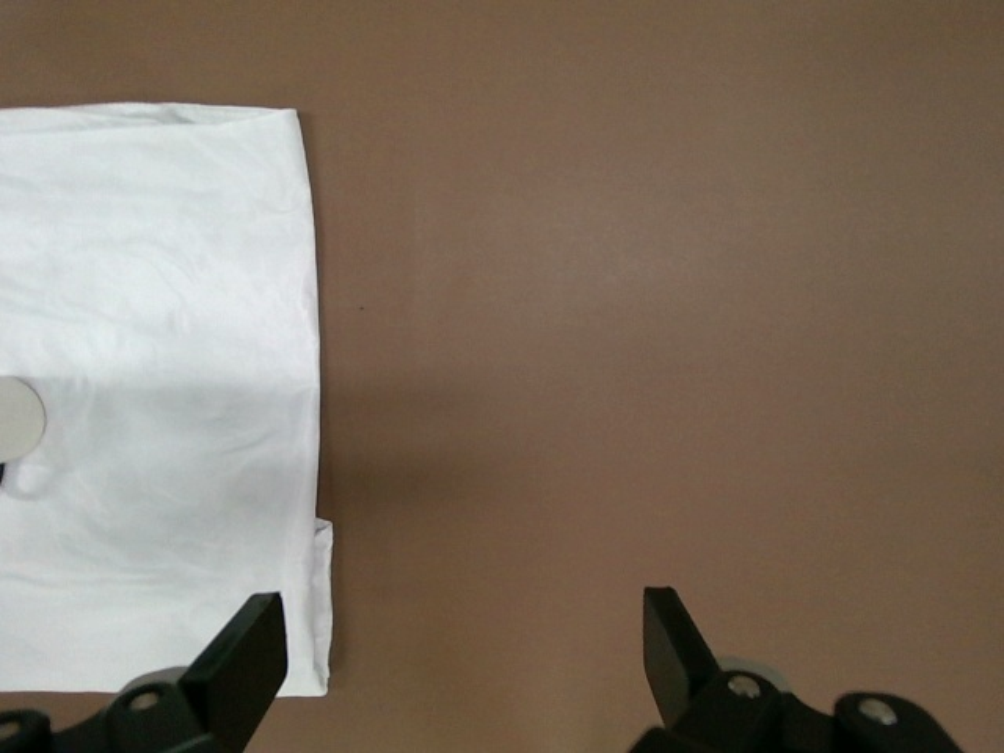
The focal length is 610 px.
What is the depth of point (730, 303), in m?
0.608
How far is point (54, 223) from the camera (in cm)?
59.3
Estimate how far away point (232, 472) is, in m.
0.623
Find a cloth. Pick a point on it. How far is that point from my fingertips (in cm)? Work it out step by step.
Where the fingertips would meet: at (466, 600), depth ≈ 16.4 cm
Cloth: at (159, 267), depth ≈ 60.0 cm
Ahead = object depth − fingertip depth = 60.0 − 16.4 = 43.6 cm
Right of the fingertips ≈ -33.5 cm
Down from the fingertips ≈ -17.1 cm
Straight-line distance = √(ahead² + right² + down²) = √(43.6² + (-33.5)² + (-17.1)²) = 57.6 cm
